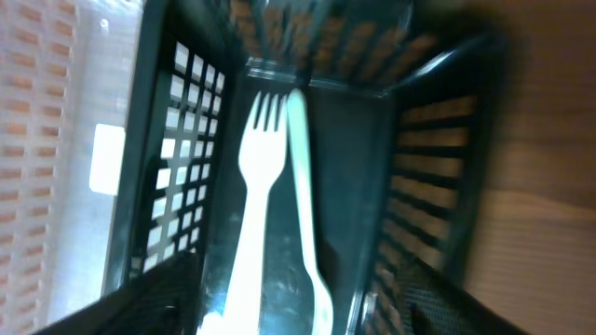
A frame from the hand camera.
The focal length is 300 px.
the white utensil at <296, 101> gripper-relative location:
Right by 0.000 m, up by 0.029 m, forward by 0.116 m
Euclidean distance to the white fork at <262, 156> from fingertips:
0.104 m
